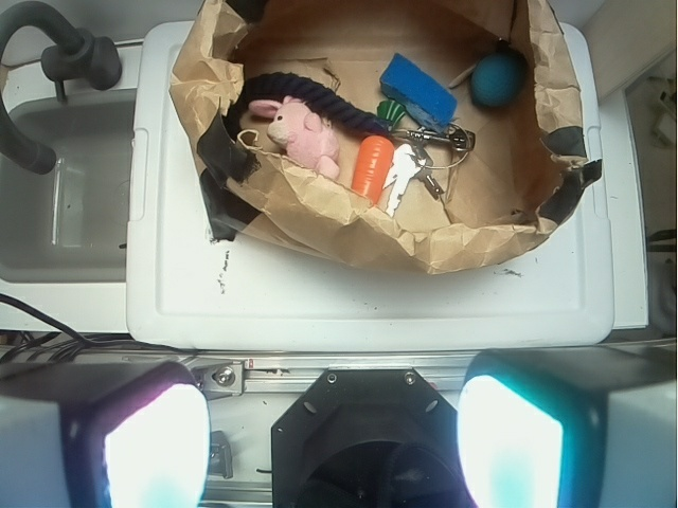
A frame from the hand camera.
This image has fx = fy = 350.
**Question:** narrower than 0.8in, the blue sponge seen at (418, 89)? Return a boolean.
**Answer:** False

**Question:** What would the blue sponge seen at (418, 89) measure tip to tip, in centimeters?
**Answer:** ~6.8cm.

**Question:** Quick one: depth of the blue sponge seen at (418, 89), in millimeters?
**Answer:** ~279mm.

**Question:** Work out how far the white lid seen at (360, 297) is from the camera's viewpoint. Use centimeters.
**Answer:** ~28.4cm.

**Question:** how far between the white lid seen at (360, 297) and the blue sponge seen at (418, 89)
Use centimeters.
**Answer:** ~17.6cm.

